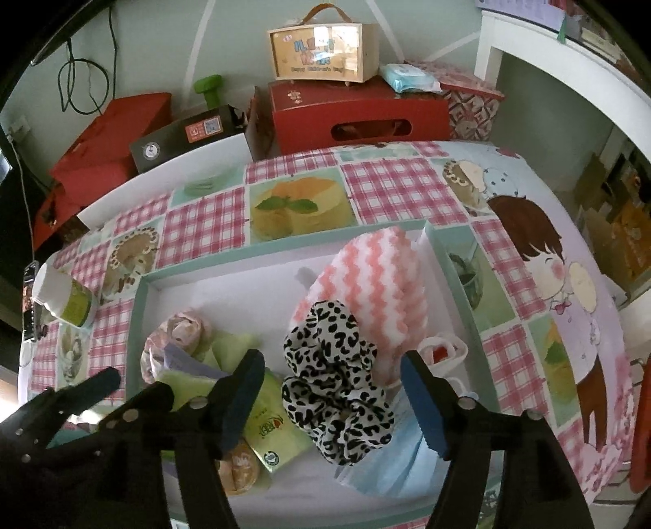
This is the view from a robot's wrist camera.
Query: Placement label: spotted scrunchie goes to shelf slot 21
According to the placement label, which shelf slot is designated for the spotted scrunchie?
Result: Shelf slot 21
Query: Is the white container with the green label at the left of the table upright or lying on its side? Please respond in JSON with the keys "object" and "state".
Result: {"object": "white container with green label", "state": "lying on its side"}
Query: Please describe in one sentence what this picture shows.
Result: A two-fingered gripper is positioned above a shallow box of scrunchies, cloth and other small items on a table with a pink checked covering, with several boxes along the far edge.
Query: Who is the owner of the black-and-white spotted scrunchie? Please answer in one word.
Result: Unknown
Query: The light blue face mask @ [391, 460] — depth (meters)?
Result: 0.123m
